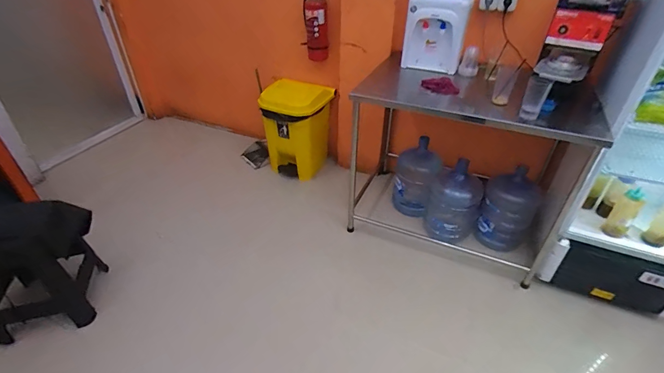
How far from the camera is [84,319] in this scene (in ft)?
4.79

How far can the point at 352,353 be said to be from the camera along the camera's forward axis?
2.03 m

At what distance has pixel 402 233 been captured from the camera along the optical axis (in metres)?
1.84

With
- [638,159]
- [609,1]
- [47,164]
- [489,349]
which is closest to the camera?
[609,1]

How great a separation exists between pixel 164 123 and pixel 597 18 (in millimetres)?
2558

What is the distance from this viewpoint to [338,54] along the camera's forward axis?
1.86 meters

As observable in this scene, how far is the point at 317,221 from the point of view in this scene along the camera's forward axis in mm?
2068

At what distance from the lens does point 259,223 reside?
223.5 centimetres

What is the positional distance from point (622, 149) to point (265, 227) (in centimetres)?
179.2

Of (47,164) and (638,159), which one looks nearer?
(638,159)

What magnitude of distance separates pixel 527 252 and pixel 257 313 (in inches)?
55.70

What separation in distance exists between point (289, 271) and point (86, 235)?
1.01 metres

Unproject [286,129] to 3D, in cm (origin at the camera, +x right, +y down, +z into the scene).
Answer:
(-26.0, -32.8, 202.5)

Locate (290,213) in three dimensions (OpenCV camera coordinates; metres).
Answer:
(-0.257, 0.168, 2.172)

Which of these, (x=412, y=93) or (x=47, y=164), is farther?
(x=47, y=164)

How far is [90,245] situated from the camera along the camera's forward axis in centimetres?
160.1

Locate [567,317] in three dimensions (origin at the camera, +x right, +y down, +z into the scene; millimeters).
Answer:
(1120, 624, 1669)

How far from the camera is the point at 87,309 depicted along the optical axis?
1.43m

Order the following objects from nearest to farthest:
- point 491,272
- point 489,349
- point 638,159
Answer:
point 638,159 < point 491,272 < point 489,349

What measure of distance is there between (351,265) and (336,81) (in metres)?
1.03

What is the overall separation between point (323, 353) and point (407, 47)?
1700 mm

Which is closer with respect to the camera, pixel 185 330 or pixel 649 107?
pixel 649 107

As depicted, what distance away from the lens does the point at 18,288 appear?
5.320 feet
